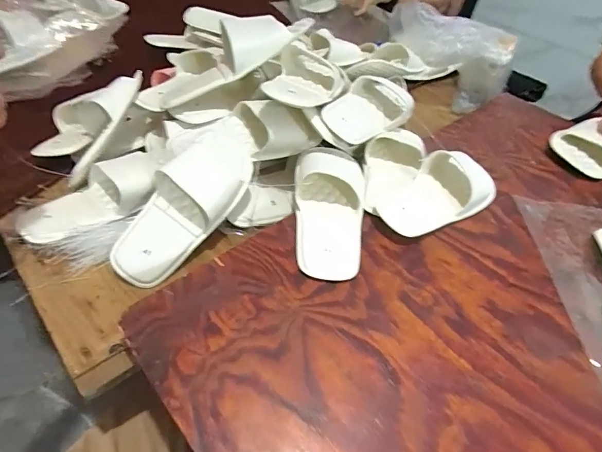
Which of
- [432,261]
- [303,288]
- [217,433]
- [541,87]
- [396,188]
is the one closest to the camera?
[217,433]

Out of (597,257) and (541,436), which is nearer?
(541,436)

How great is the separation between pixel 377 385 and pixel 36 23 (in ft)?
3.15

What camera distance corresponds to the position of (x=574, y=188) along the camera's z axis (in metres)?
0.62

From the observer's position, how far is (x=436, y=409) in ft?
1.16

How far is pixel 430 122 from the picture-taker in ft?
2.92

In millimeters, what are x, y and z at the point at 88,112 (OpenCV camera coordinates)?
(-364, -194, 630)

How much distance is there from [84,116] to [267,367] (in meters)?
0.55

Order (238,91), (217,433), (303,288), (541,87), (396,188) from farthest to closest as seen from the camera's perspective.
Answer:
(541,87)
(238,91)
(396,188)
(303,288)
(217,433)

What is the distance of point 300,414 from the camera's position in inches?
13.25

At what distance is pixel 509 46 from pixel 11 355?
145.6 cm

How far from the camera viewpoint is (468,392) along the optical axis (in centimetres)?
36.8

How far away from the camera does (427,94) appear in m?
0.93

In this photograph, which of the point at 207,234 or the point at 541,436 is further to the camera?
the point at 207,234

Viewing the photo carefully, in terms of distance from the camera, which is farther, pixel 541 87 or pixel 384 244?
pixel 541 87

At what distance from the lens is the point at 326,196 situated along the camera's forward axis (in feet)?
1.72

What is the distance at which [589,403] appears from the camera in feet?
1.23

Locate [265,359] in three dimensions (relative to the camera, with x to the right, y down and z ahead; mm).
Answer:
(-36, 134, 370)

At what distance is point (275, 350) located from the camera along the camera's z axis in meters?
0.38

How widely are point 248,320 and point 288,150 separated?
0.27m

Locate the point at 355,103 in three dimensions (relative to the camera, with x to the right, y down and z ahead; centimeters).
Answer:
(8.8, -19.9, 59.6)

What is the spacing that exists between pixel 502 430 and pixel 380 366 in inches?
4.84

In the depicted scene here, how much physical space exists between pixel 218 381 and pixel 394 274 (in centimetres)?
24.3
